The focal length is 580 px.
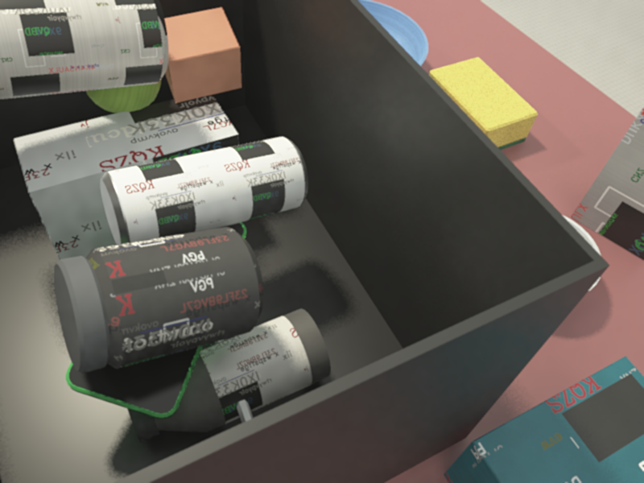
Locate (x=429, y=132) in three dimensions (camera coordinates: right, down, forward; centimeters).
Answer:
(6.1, -6.2, 32.8)

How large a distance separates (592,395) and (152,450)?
29.4cm

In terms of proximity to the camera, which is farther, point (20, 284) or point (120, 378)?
point (20, 284)

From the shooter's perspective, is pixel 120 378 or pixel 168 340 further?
pixel 120 378

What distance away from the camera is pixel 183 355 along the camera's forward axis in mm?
372

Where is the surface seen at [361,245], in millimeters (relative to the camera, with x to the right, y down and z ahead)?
(31, 4, 466)

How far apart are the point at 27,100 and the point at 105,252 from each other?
0.860ft

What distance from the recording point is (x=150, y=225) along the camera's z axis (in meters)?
0.365

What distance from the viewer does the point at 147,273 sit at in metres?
0.309

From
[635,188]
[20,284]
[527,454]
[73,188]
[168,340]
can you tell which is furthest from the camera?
[635,188]

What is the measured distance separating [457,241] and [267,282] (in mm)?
196

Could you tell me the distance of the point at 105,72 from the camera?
0.379 metres

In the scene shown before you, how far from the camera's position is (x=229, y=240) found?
343 millimetres

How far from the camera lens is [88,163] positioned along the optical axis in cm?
42.1

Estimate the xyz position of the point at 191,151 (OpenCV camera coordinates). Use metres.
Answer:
(-0.100, -0.068, 0.442)

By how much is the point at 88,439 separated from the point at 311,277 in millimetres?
208

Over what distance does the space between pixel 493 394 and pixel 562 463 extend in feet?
0.191

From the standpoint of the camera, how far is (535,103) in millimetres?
667

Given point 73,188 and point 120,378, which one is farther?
point 73,188

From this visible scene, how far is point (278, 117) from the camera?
54.0 centimetres

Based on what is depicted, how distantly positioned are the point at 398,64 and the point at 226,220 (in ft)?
0.500

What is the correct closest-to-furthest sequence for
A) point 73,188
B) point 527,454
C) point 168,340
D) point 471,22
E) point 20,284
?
point 168,340
point 527,454
point 73,188
point 20,284
point 471,22

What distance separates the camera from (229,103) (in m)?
0.607
